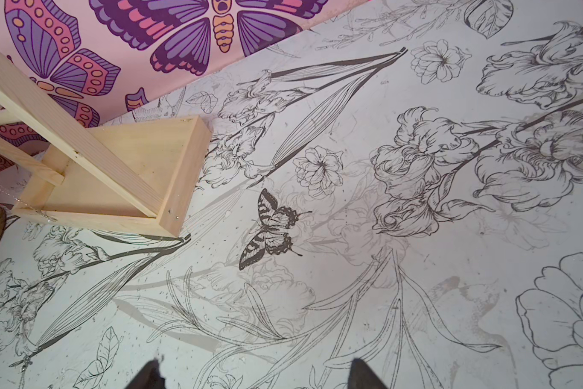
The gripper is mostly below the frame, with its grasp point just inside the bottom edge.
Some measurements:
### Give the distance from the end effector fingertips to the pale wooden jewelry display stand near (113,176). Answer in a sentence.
Measured from the fingertips, the pale wooden jewelry display stand is 24.1 cm away.

